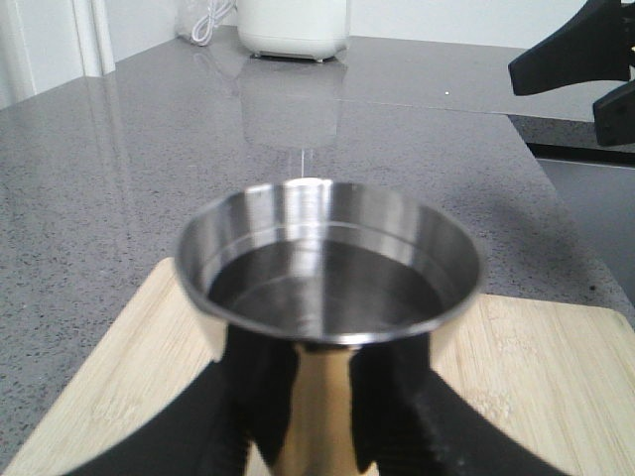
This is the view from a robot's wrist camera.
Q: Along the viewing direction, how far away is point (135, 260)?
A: Roughly 33.4cm.
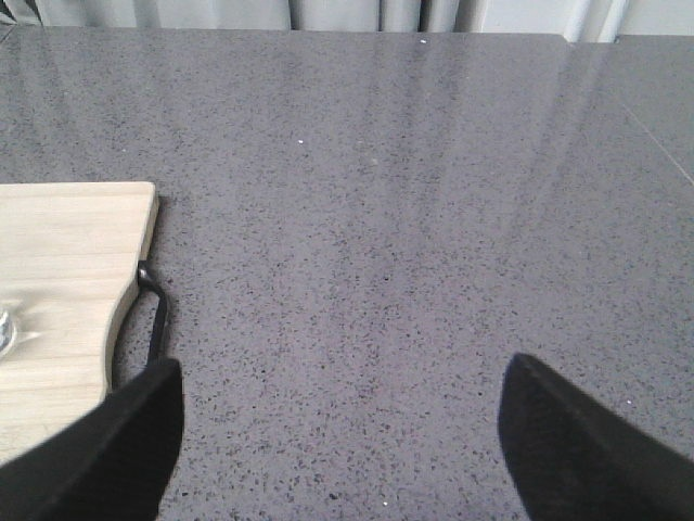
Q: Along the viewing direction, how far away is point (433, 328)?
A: Roughly 34.1cm.
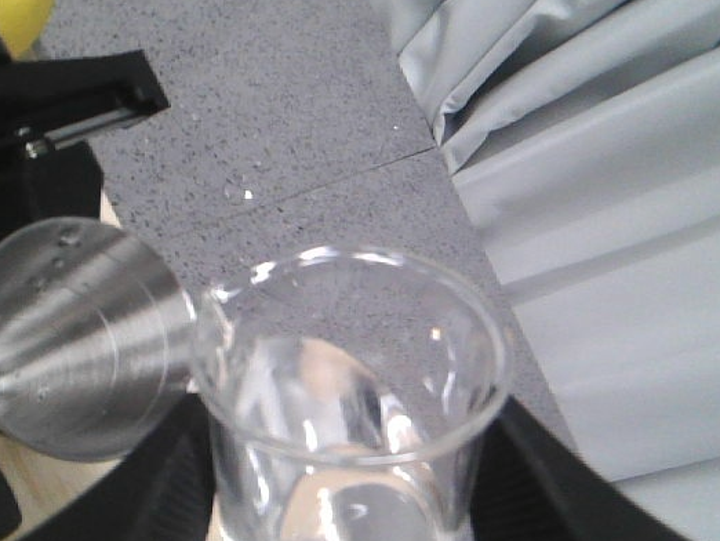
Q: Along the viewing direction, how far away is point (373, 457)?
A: Roughly 10.1cm.
